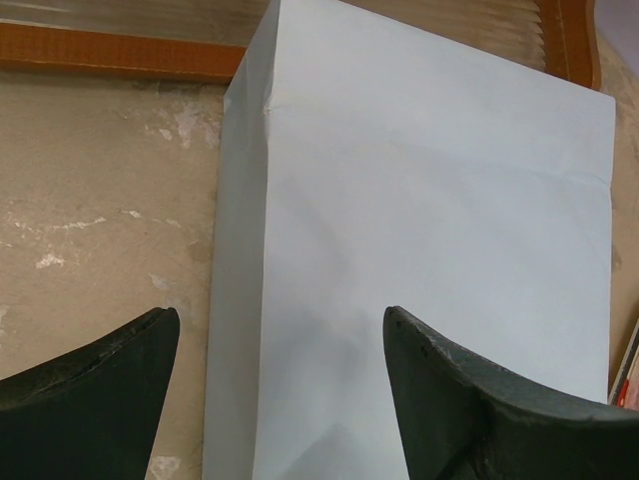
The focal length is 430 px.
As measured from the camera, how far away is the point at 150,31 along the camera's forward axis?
0.853 ft

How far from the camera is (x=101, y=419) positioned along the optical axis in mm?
88

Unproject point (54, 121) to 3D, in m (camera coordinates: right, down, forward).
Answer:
(-0.149, -0.067, 0.234)

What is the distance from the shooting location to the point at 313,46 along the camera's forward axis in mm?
177

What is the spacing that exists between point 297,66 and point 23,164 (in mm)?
164

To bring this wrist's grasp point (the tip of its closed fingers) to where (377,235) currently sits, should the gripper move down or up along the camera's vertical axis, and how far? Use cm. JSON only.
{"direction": "up", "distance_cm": 2.7}

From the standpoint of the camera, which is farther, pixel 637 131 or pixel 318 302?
pixel 637 131

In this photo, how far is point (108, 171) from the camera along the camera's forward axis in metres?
0.243

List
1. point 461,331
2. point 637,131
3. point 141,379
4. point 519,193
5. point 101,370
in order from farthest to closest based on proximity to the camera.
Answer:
point 637,131
point 519,193
point 461,331
point 141,379
point 101,370

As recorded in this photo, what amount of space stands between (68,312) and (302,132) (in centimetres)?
16.4

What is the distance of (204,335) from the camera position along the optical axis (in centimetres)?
25.6

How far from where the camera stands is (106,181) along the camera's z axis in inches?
9.55

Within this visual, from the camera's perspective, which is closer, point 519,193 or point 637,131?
point 519,193

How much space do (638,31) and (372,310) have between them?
1.504 feet

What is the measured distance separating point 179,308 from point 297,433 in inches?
4.73

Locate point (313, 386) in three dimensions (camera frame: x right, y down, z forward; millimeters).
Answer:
(-3, 58, 168)

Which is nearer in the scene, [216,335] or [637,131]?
[216,335]

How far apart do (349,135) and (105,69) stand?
147 millimetres

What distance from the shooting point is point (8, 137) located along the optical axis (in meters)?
0.225

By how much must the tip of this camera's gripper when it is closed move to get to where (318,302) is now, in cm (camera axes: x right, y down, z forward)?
(1.3, -0.1, 2.4)

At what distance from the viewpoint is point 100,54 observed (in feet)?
0.744

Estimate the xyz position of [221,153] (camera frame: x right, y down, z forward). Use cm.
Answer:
(-6.1, -5.3, 26.2)

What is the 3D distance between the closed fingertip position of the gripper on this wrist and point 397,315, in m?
0.041

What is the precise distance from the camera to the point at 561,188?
233 millimetres

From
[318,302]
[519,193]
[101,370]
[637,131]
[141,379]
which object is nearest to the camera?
[101,370]

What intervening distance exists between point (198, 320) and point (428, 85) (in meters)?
0.180

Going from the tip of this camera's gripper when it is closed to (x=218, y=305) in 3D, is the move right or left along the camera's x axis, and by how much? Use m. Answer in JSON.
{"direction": "left", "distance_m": 0.042}
